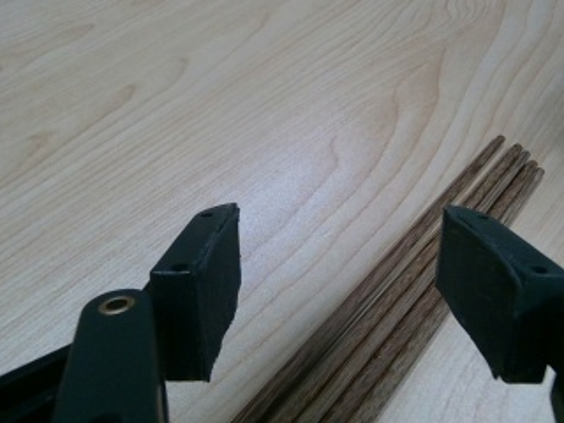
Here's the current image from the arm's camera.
Of the spot at pixel <254, 36> and the spot at pixel <272, 230>, the more remote from the camera is the spot at pixel <254, 36>.
Seen from the camera, of the spot at pixel <224, 110> and the spot at pixel <425, 388> the further one is the spot at pixel <224, 110>.
The camera's distance to the spot at pixel <328, 342> comes out to 13.8 centimeters.
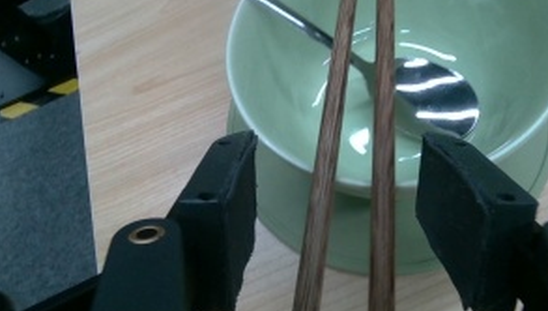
Of the spot at pixel <483, 103> and the spot at pixel <186, 130>, the more remote from the camera is the spot at pixel <186, 130>.
Seen from the camera, of the spot at pixel <270, 102> and the spot at pixel <6, 79> the further one is the spot at pixel <6, 79>.
The camera's distance to the spot at pixel <156, 34> comes out to 27.0 centimeters.
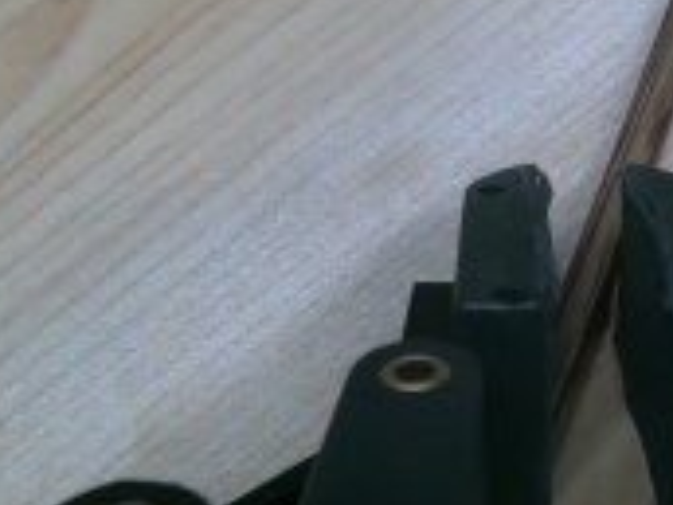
The camera's distance to the spot at pixel <158, 303> comes out to 11.9 centimeters.
